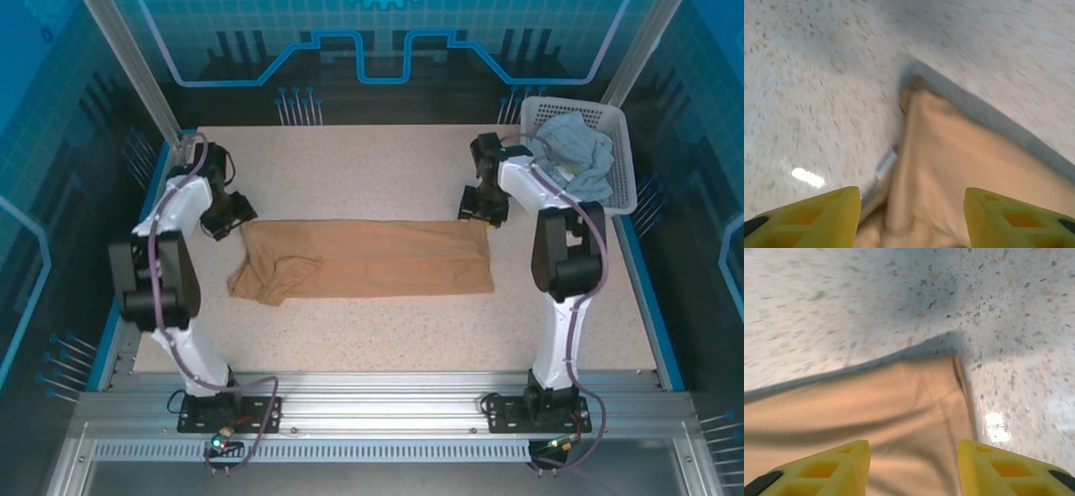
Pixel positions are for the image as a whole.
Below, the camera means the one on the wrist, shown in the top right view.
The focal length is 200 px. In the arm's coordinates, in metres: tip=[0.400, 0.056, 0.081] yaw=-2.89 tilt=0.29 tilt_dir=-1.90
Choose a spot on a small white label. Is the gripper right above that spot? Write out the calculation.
Small white label: pixel (886, 165)
Spot straight below the gripper: (898, 146)
Error right in the image ≈ -0.010 m
Error up in the image ≈ -0.016 m
Image right, in the arm's axes = (cos(yaw), sin(yaw)) = (cos(-2.89), sin(-2.89)) = (-0.969, -0.249)
Image up, in the arm's axes = (-sin(yaw), cos(yaw)) = (0.249, -0.969)
Move = error right * image right + error up * image up = -0.010 * (-0.969, -0.249) + (-0.016) * (0.249, -0.969) = (0.006, 0.018) m
Target = tip + move = (0.400, 0.056) + (0.006, 0.018) = (0.406, 0.074) m
Distance to move = sqrt(0.006^2 + 0.018^2) = 0.019 m
Lined up (within 0.02 m)? 0.019 < 0.02, so yes
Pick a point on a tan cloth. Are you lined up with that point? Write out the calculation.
Tan cloth: pixel (961, 165)
Spot straight below the gripper: (898, 146)
Error right in the image ≈ 0.054 m
Error up in the image ≈ -0.020 m
Image right, in the arm's axes = (cos(yaw), sin(yaw)) = (cos(-2.89), sin(-2.89)) = (-0.969, -0.249)
Image up, in the arm's axes = (-sin(yaw), cos(yaw)) = (0.249, -0.969)
Move = error right * image right + error up * image up = 0.054 * (-0.969, -0.249) + (-0.020) * (0.249, -0.969) = (-0.057, 0.006) m
Target = tip + move = (0.400, 0.056) + (-0.057, 0.006) = (0.343, 0.062) m
Distance to move = sqrt((-0.057)^2 + 0.006^2) = 0.057 m
Lined up (within 0.02 m)? 0.057 >= 0.02, so no
